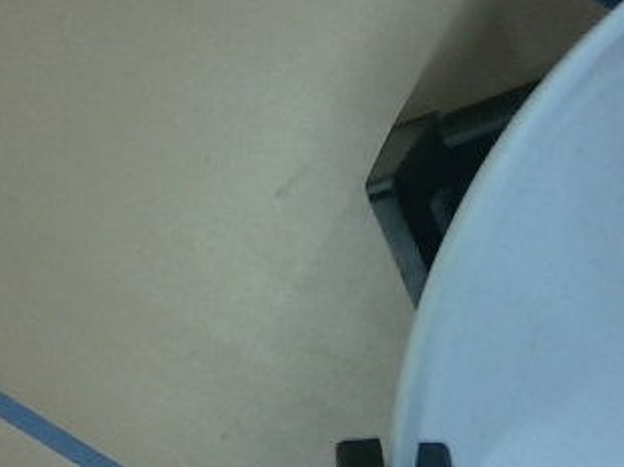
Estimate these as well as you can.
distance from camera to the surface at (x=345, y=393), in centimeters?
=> 34.8 centimeters.
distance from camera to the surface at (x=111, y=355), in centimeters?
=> 36.3 centimeters.
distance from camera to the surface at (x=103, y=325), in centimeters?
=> 35.9 centimeters.
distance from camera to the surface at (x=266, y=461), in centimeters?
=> 36.4 centimeters.
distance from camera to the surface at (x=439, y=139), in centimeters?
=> 29.2 centimeters.
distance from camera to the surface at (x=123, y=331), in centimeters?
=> 35.8 centimeters.
